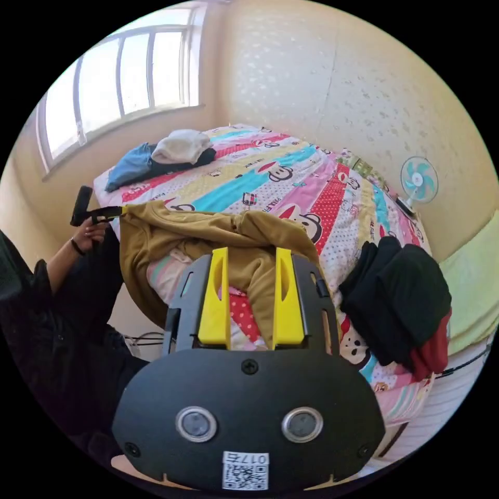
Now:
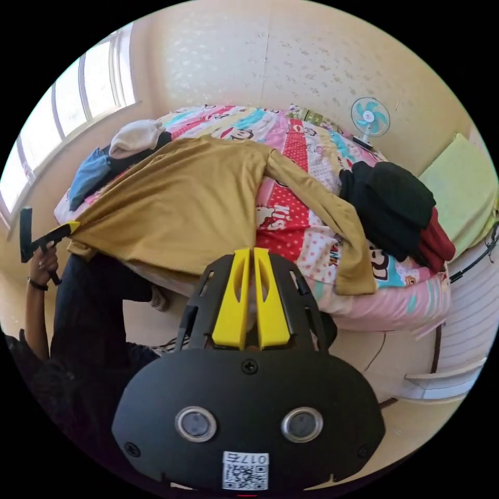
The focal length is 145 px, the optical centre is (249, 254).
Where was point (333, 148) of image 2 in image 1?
[371, 208]
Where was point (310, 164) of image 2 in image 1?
[335, 226]
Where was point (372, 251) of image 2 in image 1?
[355, 347]
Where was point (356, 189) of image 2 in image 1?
[367, 276]
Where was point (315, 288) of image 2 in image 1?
hidden
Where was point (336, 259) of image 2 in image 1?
hidden
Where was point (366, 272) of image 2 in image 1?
hidden
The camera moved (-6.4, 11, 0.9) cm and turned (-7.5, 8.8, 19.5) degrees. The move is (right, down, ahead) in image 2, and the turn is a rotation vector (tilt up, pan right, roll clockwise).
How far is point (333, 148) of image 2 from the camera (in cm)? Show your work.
In image 1: (371, 208)
Lens distortion: too large to triangulate
Depth ≈ 69.6 cm
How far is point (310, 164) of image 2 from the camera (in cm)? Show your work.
In image 1: (335, 226)
Lens distortion: too large to triangulate
Depth ≈ 52.3 cm
